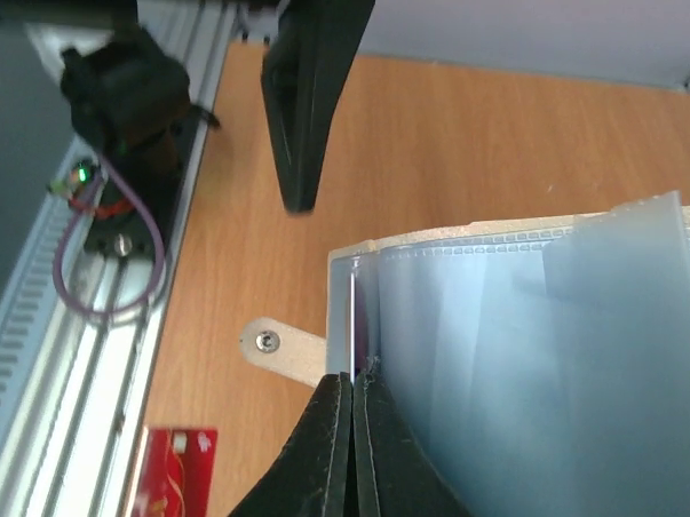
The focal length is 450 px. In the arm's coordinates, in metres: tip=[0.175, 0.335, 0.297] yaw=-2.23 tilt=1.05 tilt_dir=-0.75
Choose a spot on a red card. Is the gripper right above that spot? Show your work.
Red card: at (175, 471)
Spot straight below the gripper: (352, 398)
Offset right in the picture ~ -0.089 m
Offset up in the picture ~ 0.016 m, after correcting for the viewing angle (in raw pixels, the point is below the landing spot)
Picture right, in the arm's axes = (cos(yaw), sin(yaw)) = (cos(-2.23), sin(-2.23)) = (-0.612, -0.790)
Picture up, in the arm's axes = (-sin(yaw), cos(yaw)) = (0.790, -0.612)
Move = offset right * picture right + offset up * picture up = -0.089 * (-0.612, -0.790) + 0.016 * (0.790, -0.612) = (0.067, 0.061) m
Target = tip + move = (0.175, 0.335) + (0.067, 0.061) = (0.242, 0.396) m
Length of the move = sqrt(0.067**2 + 0.061**2) = 0.091 m
Lined up (within 0.02 m)? 0.091 >= 0.02, so no
